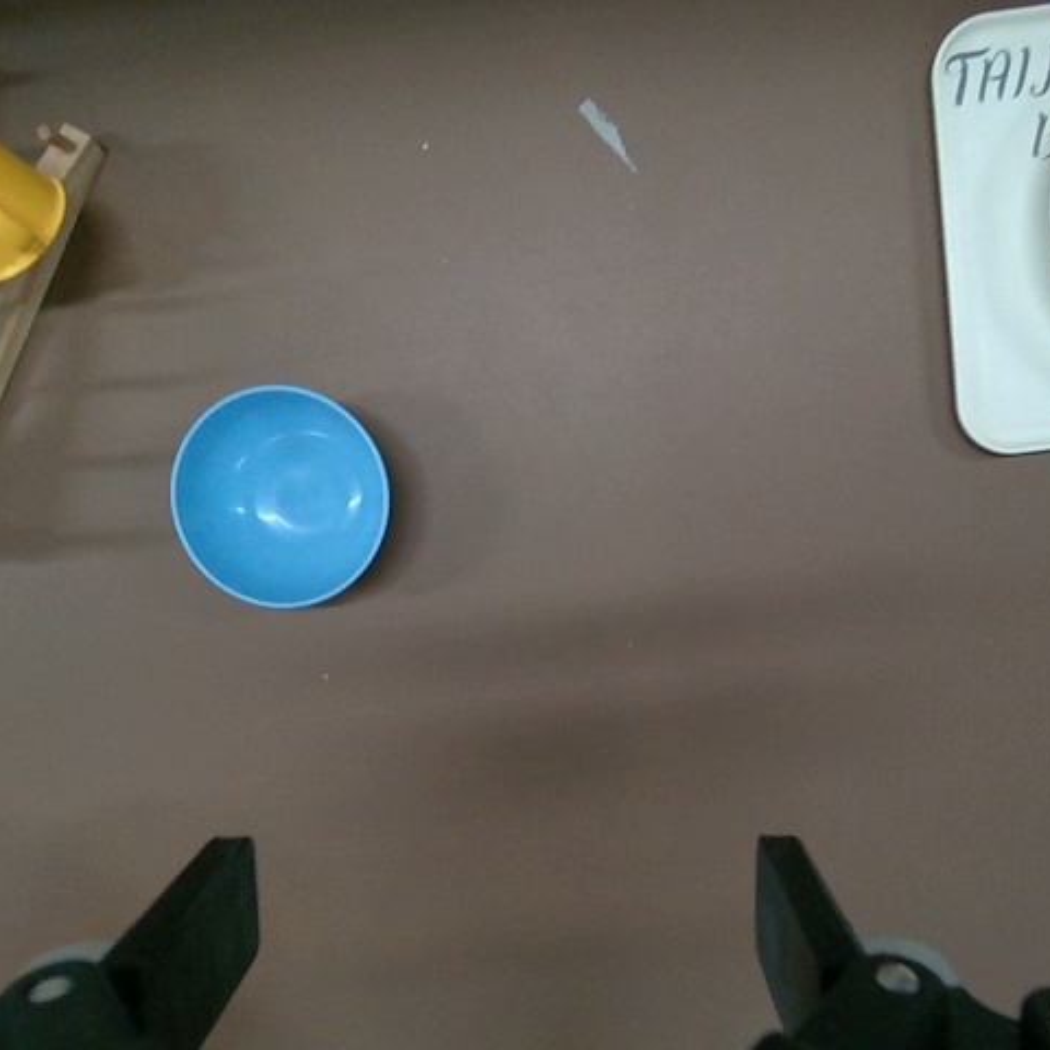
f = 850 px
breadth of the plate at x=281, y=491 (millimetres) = 130
